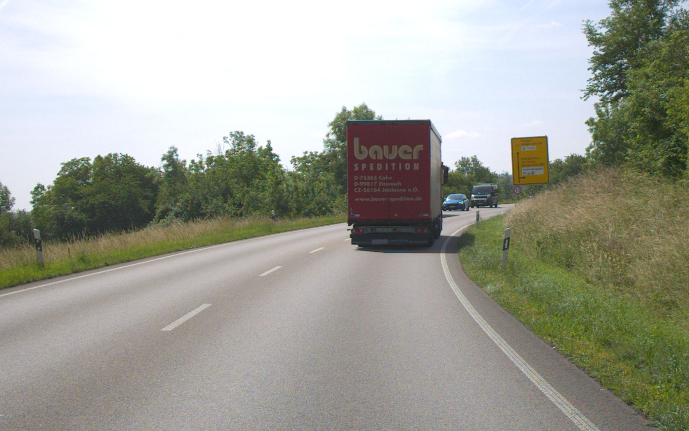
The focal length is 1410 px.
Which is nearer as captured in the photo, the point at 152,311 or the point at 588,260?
the point at 152,311

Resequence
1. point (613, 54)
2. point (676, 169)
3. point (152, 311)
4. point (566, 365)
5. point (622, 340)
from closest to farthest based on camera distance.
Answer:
point (566, 365) → point (622, 340) → point (152, 311) → point (676, 169) → point (613, 54)

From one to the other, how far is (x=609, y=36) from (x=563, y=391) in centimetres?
3155

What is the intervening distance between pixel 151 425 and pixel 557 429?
2.77 metres

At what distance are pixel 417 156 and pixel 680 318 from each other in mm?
24112

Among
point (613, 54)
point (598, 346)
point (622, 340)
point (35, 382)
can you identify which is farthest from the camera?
point (613, 54)

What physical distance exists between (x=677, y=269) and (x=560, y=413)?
10768 mm

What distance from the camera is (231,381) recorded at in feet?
39.8

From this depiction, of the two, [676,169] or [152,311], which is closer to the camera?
[152,311]

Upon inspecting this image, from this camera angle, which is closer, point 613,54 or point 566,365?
point 566,365

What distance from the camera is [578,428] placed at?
9.60 m

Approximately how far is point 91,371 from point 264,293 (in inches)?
414

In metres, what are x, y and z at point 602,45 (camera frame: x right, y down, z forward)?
(7.72, -5.03, 42.15)

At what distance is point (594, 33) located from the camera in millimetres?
42665

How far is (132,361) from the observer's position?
13.3 m

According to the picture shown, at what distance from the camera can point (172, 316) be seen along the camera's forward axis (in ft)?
60.4

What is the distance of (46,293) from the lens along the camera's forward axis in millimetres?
23558

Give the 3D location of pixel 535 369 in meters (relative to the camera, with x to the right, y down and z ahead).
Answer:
(1.75, 1.40, 12.88)

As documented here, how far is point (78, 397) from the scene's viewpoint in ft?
35.8

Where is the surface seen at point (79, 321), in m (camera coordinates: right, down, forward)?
(-3.35, 1.33, 17.78)

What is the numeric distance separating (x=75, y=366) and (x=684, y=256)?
11071mm

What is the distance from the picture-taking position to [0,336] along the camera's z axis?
15895 mm

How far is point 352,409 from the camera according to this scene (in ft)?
33.9
